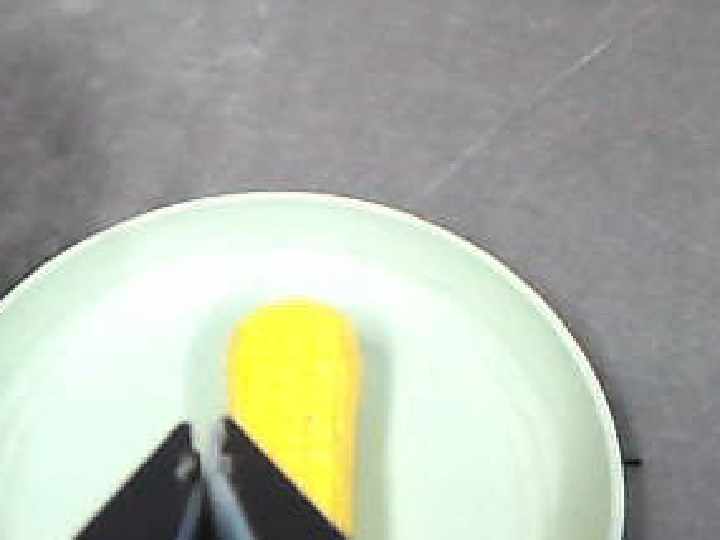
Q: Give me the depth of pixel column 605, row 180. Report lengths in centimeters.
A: About 42.2 centimeters.
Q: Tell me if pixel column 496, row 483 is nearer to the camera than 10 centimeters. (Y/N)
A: N
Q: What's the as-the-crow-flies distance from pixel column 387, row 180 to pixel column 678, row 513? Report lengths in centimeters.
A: approx 15.5 centimeters
